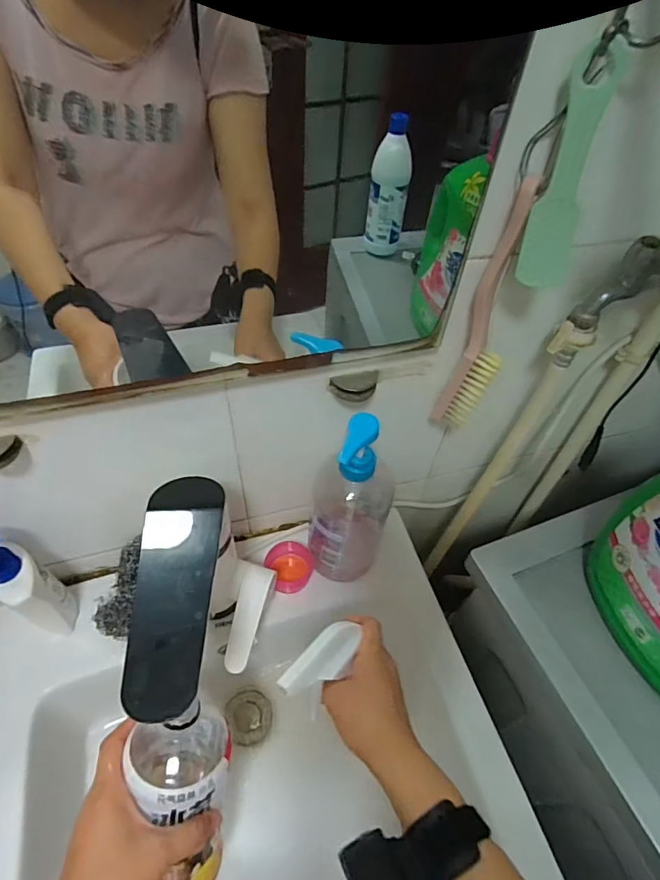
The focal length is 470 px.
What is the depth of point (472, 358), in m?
0.399
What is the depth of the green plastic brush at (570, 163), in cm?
32.2
